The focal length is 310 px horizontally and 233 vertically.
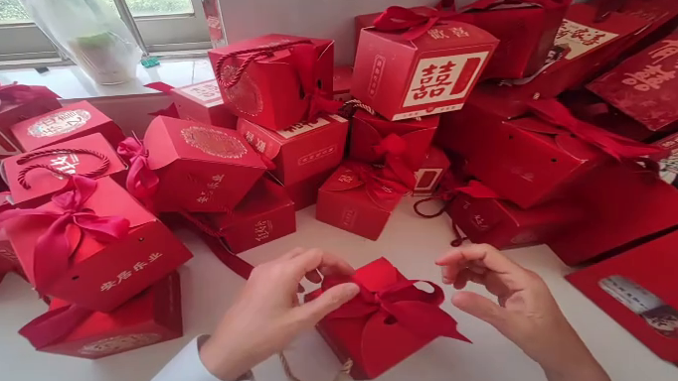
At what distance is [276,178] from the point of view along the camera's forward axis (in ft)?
1.184

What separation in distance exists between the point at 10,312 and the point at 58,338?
176mm

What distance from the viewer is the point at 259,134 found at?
1.101 ft

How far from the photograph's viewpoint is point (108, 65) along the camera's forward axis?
1.265 feet

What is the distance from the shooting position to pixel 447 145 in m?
0.445

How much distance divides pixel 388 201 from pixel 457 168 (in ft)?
0.434

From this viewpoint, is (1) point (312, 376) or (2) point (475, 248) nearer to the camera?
(2) point (475, 248)

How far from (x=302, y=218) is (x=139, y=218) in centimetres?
25.4

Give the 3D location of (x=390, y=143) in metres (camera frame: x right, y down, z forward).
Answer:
(0.052, -0.066, 0.339)

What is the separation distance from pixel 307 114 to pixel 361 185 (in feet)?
0.416

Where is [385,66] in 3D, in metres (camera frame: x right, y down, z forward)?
(0.044, -0.161, 0.310)

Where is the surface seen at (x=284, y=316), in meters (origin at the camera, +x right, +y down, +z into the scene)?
(-0.038, 0.114, 0.216)

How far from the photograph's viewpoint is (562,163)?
329 millimetres

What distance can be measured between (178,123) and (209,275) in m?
0.279

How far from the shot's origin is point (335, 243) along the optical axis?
0.430 m

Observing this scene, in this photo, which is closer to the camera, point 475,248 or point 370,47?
point 475,248

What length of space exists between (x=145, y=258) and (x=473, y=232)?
383 millimetres

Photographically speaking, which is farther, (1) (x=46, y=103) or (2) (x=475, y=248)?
(1) (x=46, y=103)

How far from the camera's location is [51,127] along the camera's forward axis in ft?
0.980

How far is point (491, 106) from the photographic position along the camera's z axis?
38.5 cm

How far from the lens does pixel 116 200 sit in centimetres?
23.3
